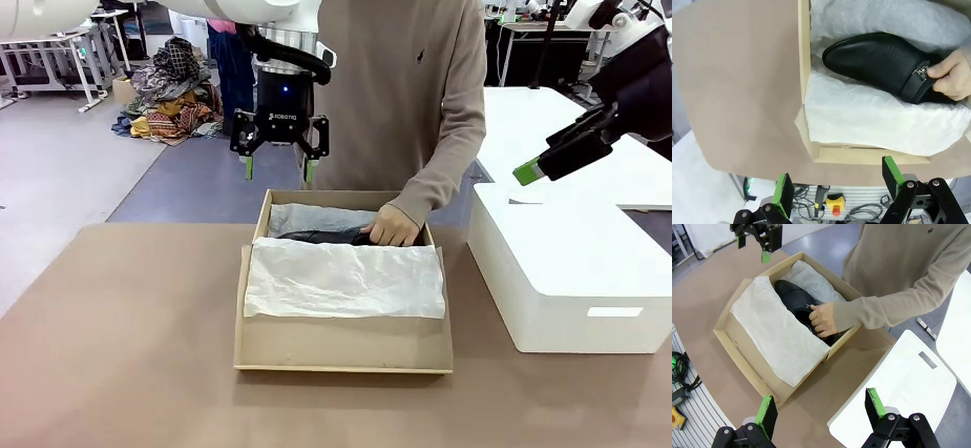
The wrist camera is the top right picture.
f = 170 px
From the lens, the small silver buckle at (920, 72) is about 24.3 cm away.
From the lens, the tan cardboard box at (804, 70) is about 25.2 cm away.
From the lens, the surface at (753, 208) is about 58.3 cm away.
